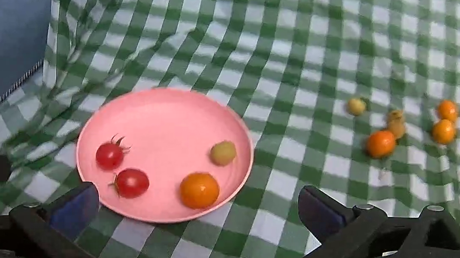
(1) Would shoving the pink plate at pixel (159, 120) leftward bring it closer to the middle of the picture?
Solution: no
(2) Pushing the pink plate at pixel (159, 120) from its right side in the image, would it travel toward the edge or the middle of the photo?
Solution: the edge
